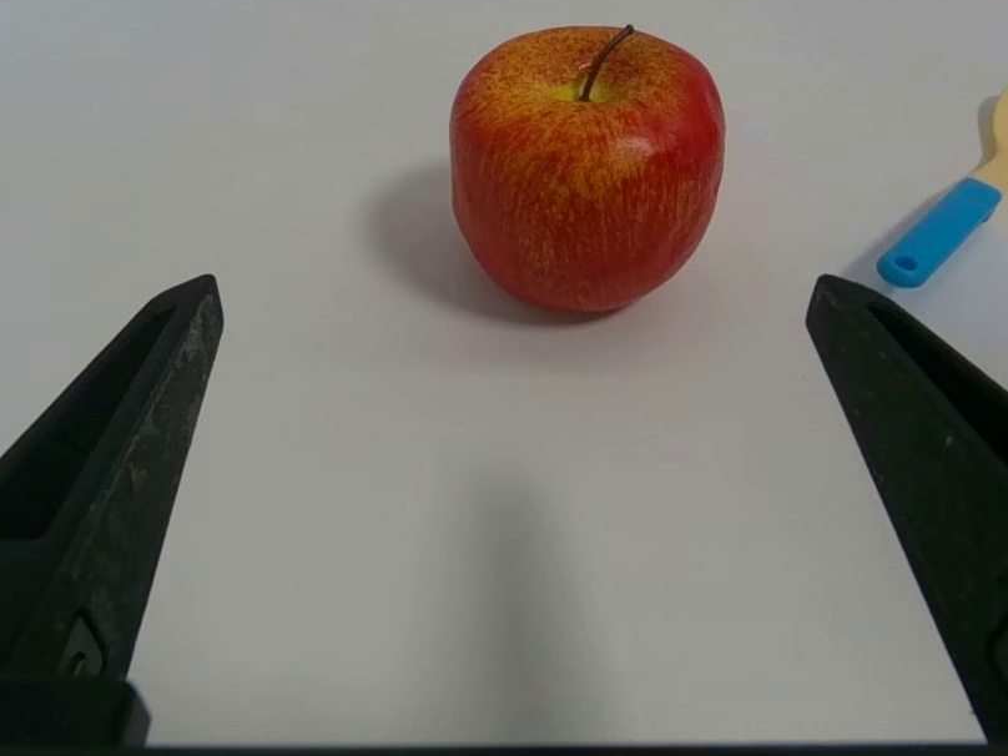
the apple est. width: 72 millimeters
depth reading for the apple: 197 millimeters
